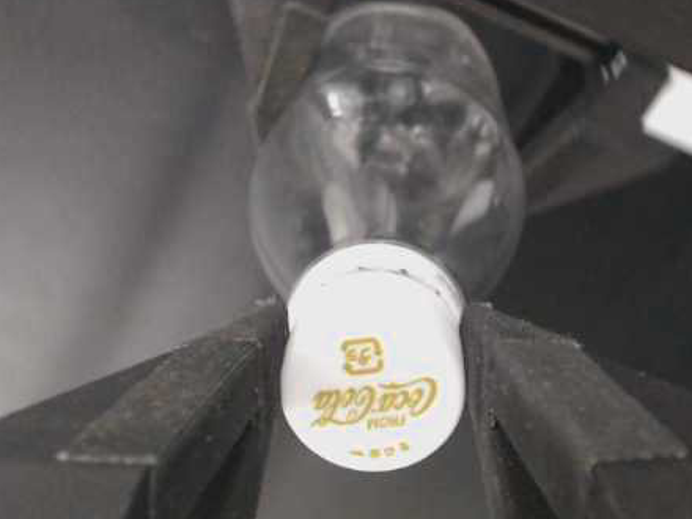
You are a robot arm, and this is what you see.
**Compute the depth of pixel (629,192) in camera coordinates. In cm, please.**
34.6 centimetres

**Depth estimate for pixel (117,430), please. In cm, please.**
9.7 centimetres

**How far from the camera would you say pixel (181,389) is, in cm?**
11.1 centimetres

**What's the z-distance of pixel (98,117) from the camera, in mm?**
339 millimetres

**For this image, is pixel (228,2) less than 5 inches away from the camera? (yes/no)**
No

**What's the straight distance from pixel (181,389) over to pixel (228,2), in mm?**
235 millimetres

